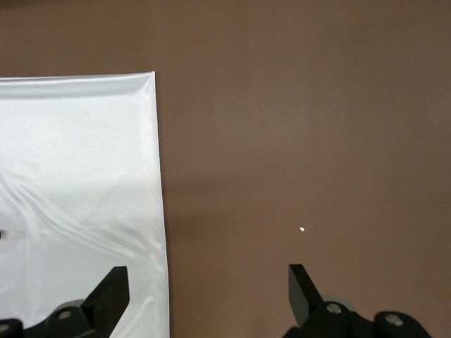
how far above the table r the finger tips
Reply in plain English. The drop is 43.3 cm.
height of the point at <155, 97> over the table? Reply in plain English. Its height is 0.0 cm.
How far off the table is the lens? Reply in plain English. The camera is at 59.2 cm.
